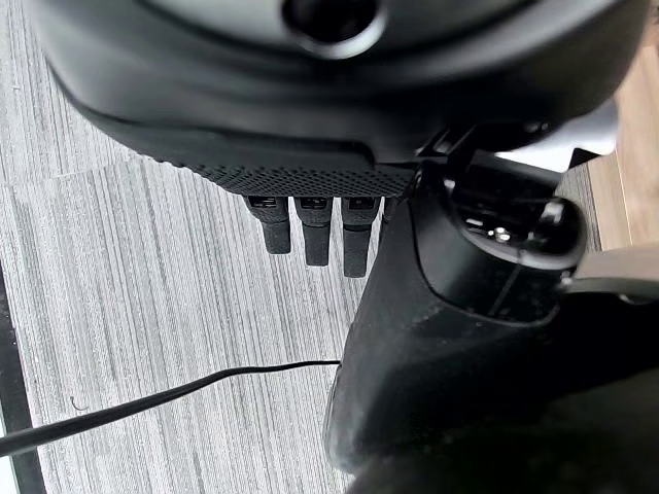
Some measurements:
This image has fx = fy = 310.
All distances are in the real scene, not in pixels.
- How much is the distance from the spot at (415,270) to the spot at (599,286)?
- Approximately 4.8 cm.
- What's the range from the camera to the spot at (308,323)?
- Approximately 60.6 cm.
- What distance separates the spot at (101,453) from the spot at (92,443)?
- Approximately 2.7 cm.
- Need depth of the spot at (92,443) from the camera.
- Approximately 60.1 cm.
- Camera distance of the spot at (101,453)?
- Approximately 60.0 cm.
